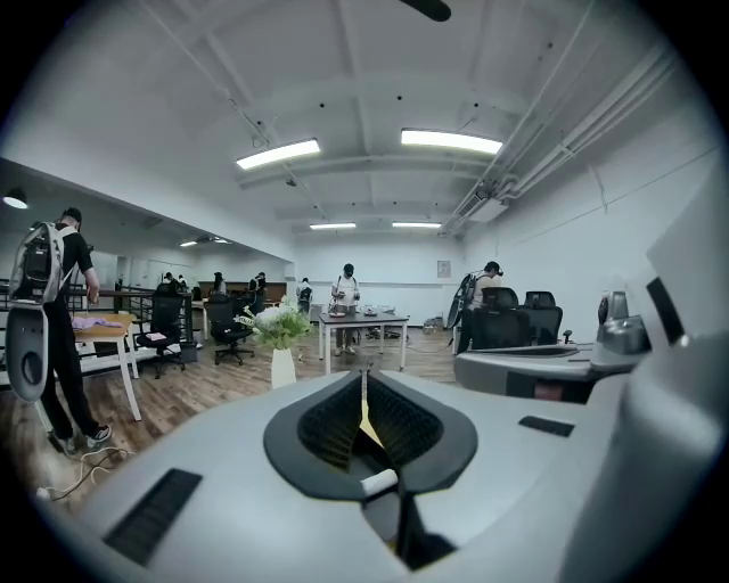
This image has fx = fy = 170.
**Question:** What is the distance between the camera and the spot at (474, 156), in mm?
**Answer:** 2253 millimetres

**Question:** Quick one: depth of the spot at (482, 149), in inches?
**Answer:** 56.0 inches

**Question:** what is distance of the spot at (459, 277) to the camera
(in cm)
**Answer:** 507.2 centimetres

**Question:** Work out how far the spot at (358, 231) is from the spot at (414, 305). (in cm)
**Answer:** 286.3 centimetres

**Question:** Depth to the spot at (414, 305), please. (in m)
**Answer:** 5.192 metres

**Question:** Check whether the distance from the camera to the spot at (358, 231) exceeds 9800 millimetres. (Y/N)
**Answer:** N

